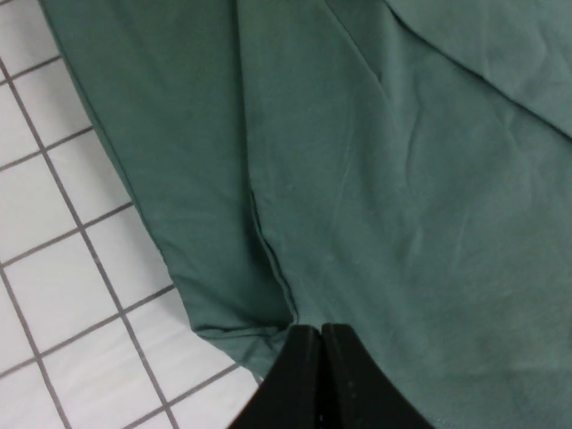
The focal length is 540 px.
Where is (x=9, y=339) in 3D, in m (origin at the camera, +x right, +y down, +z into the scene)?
(-0.126, 0.057, 0.252)

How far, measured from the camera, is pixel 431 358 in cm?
24.5

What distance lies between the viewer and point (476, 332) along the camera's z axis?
249 millimetres

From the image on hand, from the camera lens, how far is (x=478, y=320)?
0.251 m

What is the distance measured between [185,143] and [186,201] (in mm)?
32

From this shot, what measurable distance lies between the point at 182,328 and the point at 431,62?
19.3 cm

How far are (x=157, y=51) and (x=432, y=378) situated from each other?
22.0cm

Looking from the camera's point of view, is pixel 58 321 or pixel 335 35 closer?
pixel 58 321

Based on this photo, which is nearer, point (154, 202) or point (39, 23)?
point (154, 202)

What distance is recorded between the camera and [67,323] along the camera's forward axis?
25.4 centimetres

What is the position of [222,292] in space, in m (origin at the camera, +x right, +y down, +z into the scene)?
(-0.030, 0.036, 0.253)

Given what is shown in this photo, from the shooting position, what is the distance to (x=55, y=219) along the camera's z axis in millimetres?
271

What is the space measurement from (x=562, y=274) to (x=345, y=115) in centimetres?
13.4

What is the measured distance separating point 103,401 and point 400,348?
5.33 inches

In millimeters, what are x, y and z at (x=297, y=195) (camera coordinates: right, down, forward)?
(6, -10, 270)

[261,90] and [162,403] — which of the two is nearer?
[162,403]

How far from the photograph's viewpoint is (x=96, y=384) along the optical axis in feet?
0.805

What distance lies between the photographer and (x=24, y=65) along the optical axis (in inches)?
12.04

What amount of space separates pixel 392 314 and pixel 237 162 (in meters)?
0.108

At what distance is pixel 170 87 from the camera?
0.293 m

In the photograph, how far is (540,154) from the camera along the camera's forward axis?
27.9 centimetres
